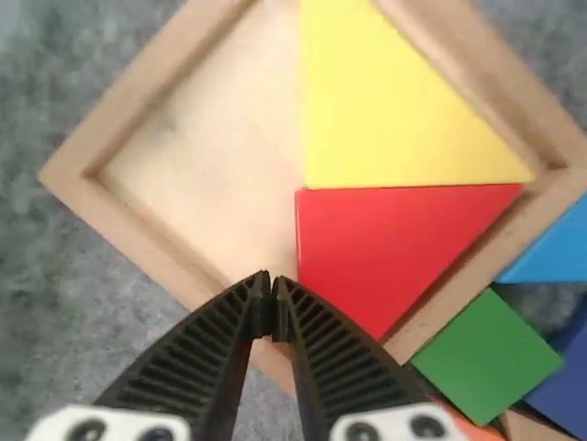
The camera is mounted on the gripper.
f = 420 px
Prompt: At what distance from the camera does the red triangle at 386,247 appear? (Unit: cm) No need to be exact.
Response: 13

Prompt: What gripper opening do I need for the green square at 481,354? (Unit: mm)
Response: 36

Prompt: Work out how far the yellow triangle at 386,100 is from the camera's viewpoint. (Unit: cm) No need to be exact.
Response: 12

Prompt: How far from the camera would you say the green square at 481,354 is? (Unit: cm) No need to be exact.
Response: 14

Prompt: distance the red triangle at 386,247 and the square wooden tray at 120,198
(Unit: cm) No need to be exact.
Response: 9

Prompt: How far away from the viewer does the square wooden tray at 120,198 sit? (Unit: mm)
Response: 135

